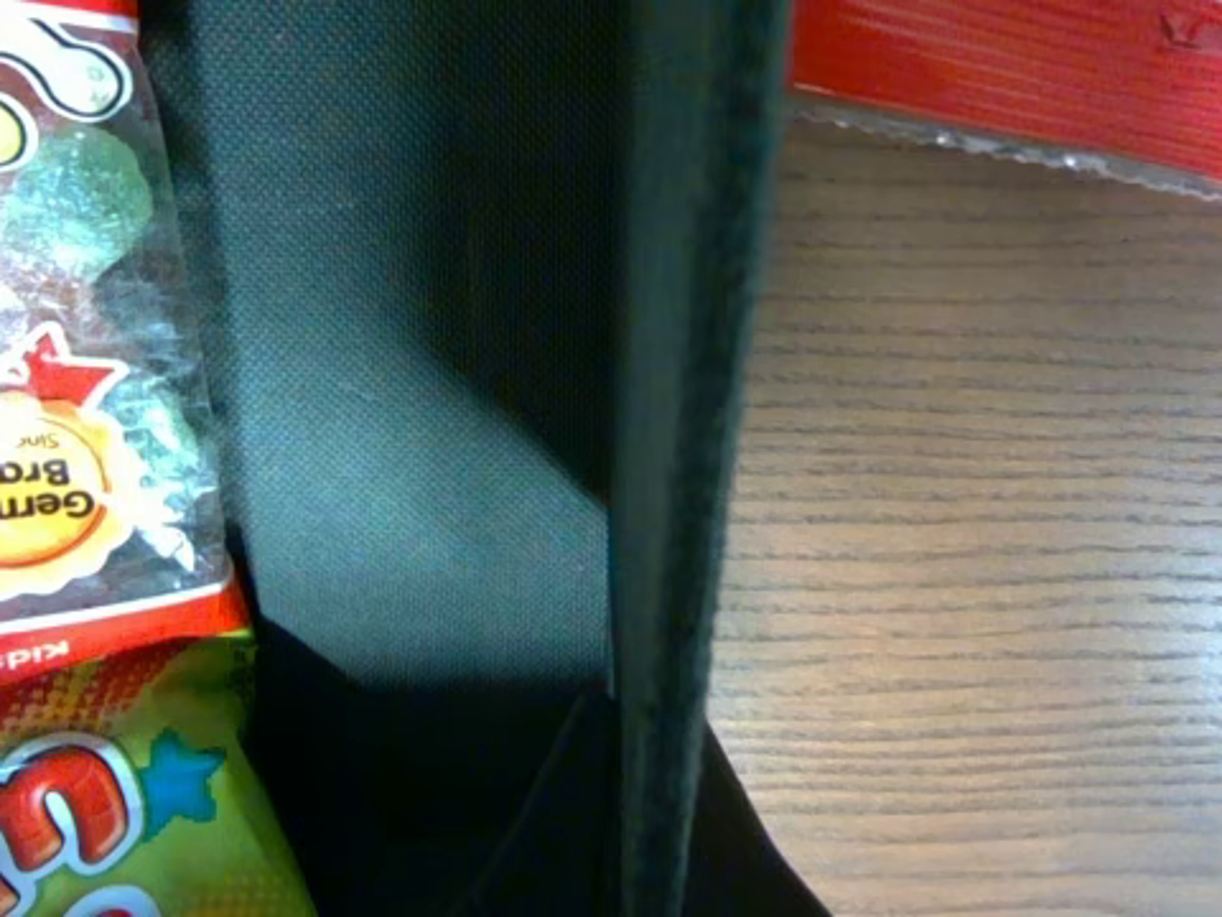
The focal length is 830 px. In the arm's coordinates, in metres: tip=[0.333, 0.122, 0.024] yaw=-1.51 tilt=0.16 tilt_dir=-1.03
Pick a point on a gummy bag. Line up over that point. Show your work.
Gummy bag: pixel (39, 788)
Going straight down, the gripper lands at: (590, 600)
Offset right in the picture ≈ -0.068 m
Offset up in the picture ≈ -0.005 m
Picture right, in the arm's axes = (cos(yaw), sin(yaw)) = (cos(-1.51), sin(-1.51)) = (0.061, -0.998)
Picture up, in the arm's axes = (-sin(yaw), cos(yaw)) = (0.998, 0.061)
Move = offset right × picture right + offset up × picture up = -0.068 × (0.061, -0.998) + (-0.005) × (0.998, 0.061) = (-0.009, 0.068) m
Target = tip + move = (0.333, 0.122) + (-0.009, 0.068) = (0.324, 0.190) m
Distance to move = √((-0.009)² + 0.068²) = 0.069 m
Lined up before the move (within 0.02 m)? 0.069 ≥ 0.02, so no
